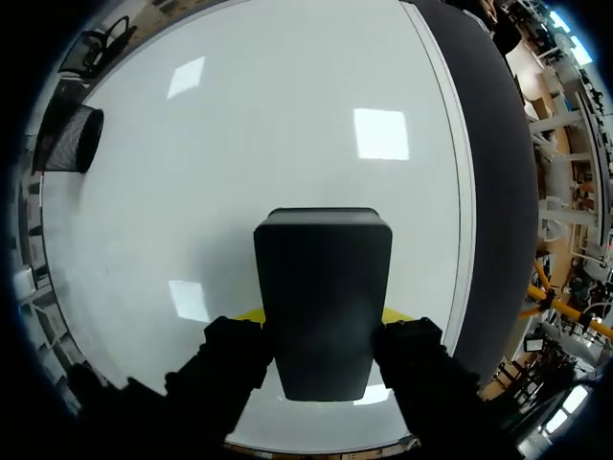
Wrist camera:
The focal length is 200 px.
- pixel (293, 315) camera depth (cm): 7.5
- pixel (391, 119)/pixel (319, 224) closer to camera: pixel (319, 224)
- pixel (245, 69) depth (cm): 10.1
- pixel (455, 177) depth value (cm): 11.3
